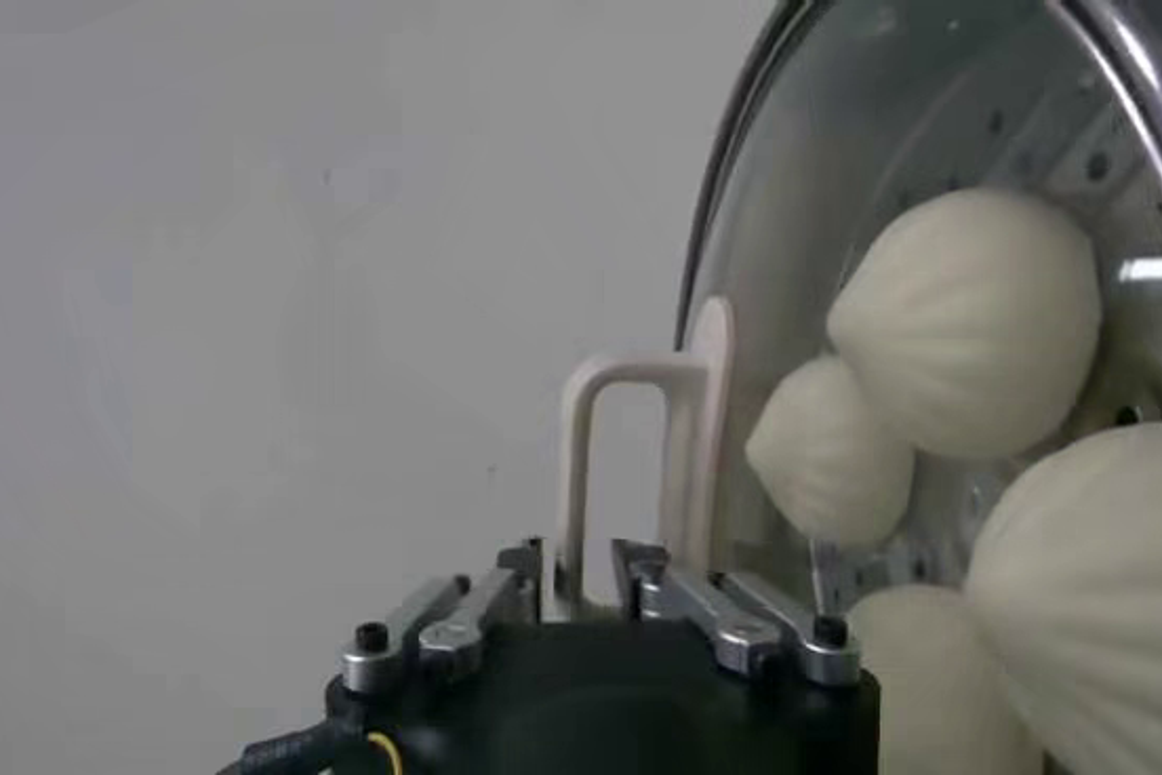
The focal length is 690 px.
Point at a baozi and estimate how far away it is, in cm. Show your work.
Position in the image: (965, 316)
Edge pixels: (901, 434), (1049, 206)
Size in the image = sqrt((1049 - 901)^2 + (434 - 206)^2) = 272 px
Physical size: about 7.3 cm
Depth = focal length * physical size / size in the image = 690 * 7.3 / 272 = 18.5 cm
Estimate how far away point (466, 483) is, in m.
0.556
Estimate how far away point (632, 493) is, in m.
0.562
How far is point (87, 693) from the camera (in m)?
0.560
